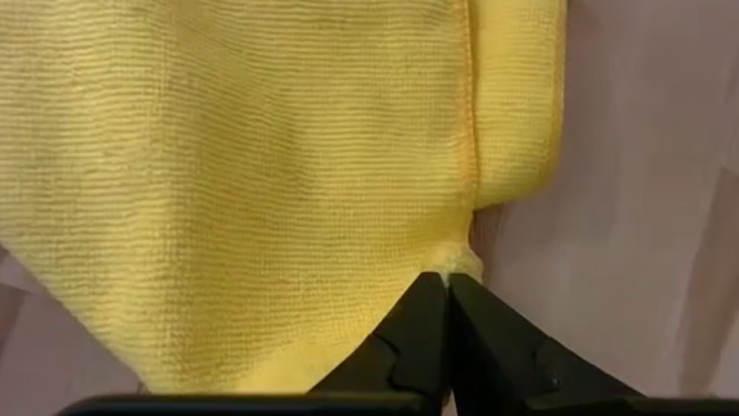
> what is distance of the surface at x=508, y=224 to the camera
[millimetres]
approx. 182 mm
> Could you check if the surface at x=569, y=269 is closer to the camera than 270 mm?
yes
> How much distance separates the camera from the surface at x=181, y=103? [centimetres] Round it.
approx. 12 cm
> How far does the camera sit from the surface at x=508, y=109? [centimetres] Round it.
approx. 14 cm
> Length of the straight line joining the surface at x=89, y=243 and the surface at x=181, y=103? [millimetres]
approx. 39 mm
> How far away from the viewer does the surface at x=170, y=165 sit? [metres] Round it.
approx. 0.12 m
